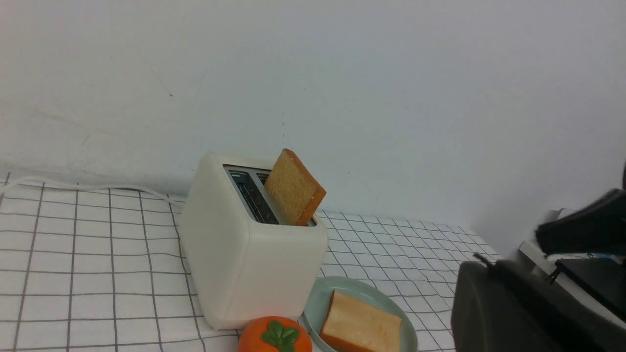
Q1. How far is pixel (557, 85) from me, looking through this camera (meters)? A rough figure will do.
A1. 1.03

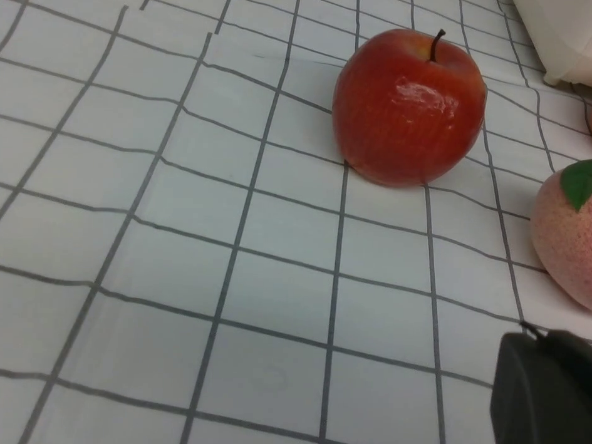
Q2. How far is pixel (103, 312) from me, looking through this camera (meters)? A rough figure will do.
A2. 0.21

